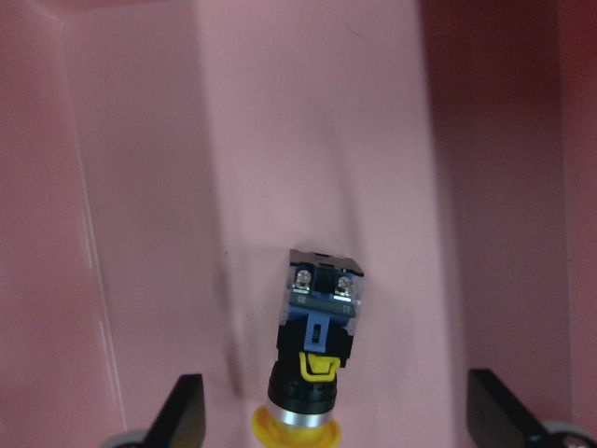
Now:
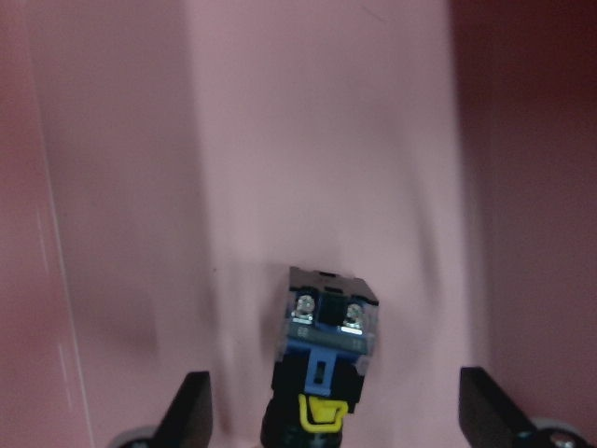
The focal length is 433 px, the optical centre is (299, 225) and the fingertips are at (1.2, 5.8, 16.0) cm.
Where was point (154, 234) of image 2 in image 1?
[173, 225]
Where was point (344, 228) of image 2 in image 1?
[336, 216]
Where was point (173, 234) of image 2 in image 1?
[190, 225]
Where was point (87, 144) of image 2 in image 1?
[115, 147]
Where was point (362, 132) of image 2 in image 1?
[350, 135]
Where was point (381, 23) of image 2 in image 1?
[364, 42]
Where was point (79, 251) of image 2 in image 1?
[110, 241]
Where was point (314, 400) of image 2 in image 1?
[312, 356]
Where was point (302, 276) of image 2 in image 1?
[300, 256]
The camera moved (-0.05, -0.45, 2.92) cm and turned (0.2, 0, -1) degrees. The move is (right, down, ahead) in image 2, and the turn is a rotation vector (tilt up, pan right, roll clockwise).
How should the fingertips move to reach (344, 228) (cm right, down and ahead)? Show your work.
In image 1: (336, 216)
Lens distortion: small
Corrected for the turn = (336, 216) rotated by (-0.2, 0, 1) degrees = (336, 218)
Shift in y = 218 − 228 = -10 px
Pixels from centre = 218 − 225 = -7 px
Depth = (focal length × move down − pixels from centre × move ahead) / shift = (433 × (-0.45) − (-7) × 2.92) / (-10) = (-194.85 − (-20.44)) / (-10) = -174.41 / (-10) = 17.4 cm
Right of the camera = (x − centre x) × depth / focal length = (344 − 299) × 17.4 / 433 = 1.8 cm
Down from the camera = (y − centre y) × depth / focal length = (228 − 225) × 17.4 / 433 = 0.1 cm
Offset = (right, down, depth) − fingertips = (1.8, 0.1, 17.4) − (1.2, 5.8, 16.0) = (0.6, -5.7, 1.4) cm
If I closed now, would that point be between the fingertips? no
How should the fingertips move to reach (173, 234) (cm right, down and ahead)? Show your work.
In image 1: (190, 225)
Lens distortion: small
Corrected for the turn = (190, 225) rotated by (-0.2, 0, 1) degrees = (190, 225)
Shift in x = 190 − 173 = 17 px
Pixels from centre = 190 − 299 = -109 px
Depth = (focal length × move right − pixels from centre × move ahead) / shift = (433 × (-0.05) − (-109) × 2.92) / 17 = (-21.65 − (-318.28)) / 17 = 296.63 / 17 = 17.4 cm
Right of the camera = (x − centre x) × depth / focal length = (173 − 299) × 17.4 / 433 = -5.1 cm
Down from the camera = (y − centre y) × depth / focal length = (234 − 225) × 17.4 / 433 = 0.4 cm
Offset = (right, down, depth) − fingertips = (-5.1, 0.4, 17.4) − (1.2, 5.8, 16.0) = (-6.3, -5.4, 1.4) cm
If I closed now, would that point be between the fingertips? no
